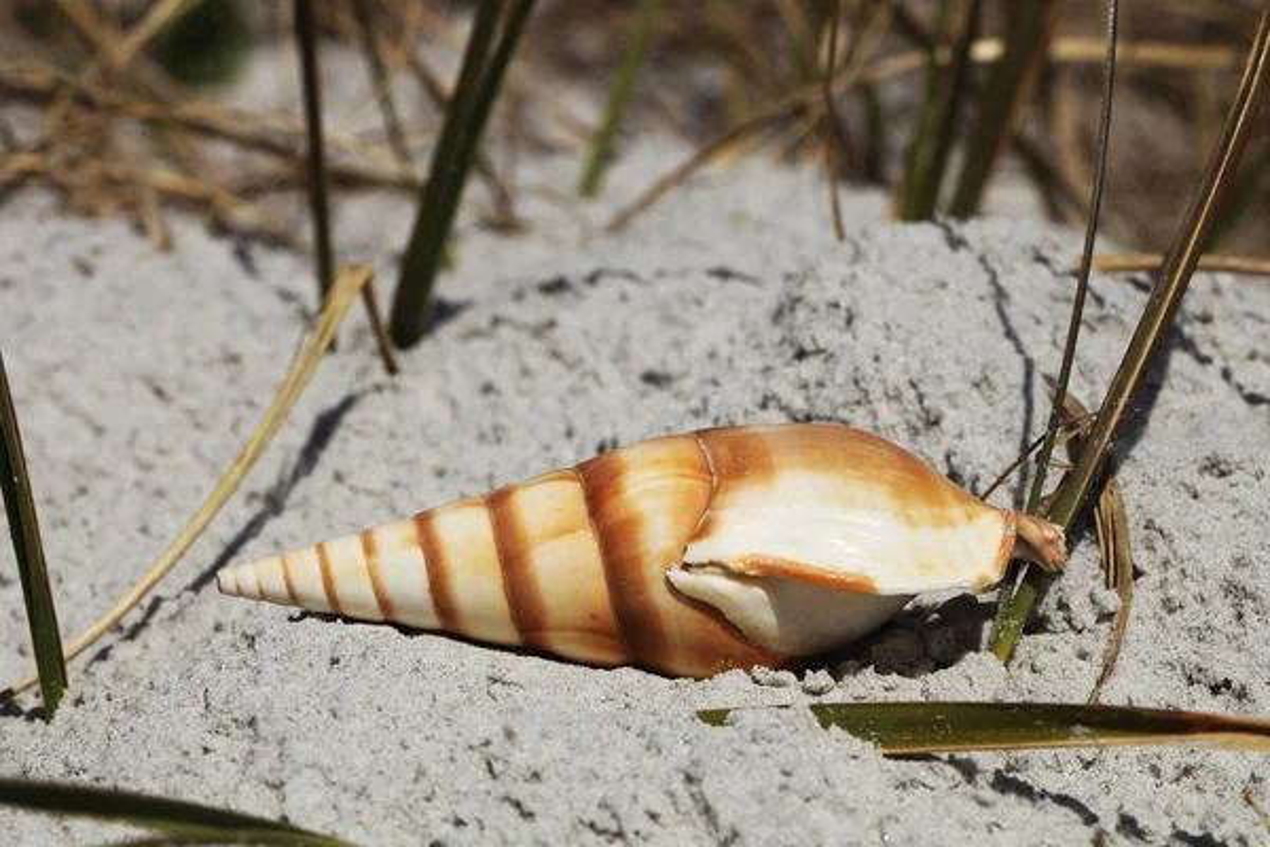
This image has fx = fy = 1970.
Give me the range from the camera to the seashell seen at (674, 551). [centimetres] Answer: approximately 31.8 cm
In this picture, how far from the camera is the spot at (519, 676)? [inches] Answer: approximately 12.8 in
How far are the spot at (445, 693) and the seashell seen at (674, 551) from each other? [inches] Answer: approximately 1.7 in
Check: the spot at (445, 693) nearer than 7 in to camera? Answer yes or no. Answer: no
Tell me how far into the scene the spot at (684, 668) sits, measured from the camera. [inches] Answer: approximately 12.8 in
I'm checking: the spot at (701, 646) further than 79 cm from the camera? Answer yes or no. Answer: no
